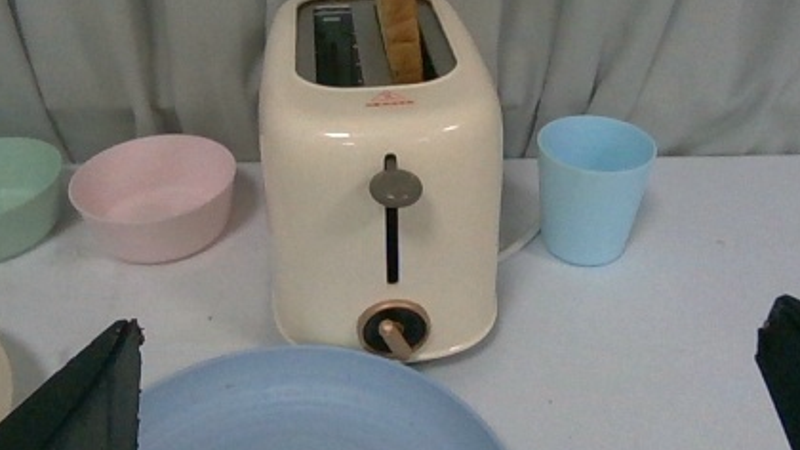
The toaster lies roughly 0.261 m from the fingertips.
